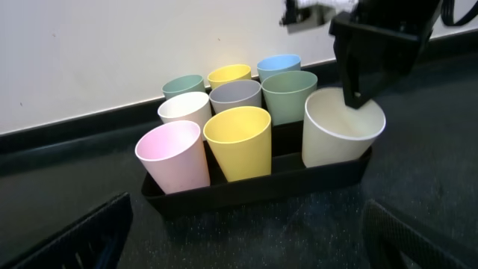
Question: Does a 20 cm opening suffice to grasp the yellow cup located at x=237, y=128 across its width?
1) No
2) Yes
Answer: 2)

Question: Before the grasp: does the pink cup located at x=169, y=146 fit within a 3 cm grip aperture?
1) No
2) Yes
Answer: 1)

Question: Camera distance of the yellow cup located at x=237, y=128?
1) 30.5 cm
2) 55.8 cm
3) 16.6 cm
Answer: 1)

